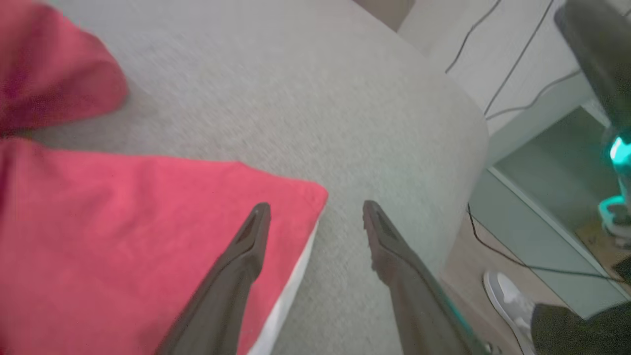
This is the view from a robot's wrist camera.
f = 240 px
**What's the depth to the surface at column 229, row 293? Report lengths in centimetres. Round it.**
I'd say 7 centimetres.

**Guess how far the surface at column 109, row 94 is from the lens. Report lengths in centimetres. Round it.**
Looks like 14 centimetres.

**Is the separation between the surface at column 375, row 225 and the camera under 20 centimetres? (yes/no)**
yes

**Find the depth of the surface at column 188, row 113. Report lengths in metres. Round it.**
About 0.18 metres.

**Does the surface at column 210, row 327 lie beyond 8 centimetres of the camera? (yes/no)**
no

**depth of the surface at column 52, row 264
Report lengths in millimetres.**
I'd say 92 millimetres.

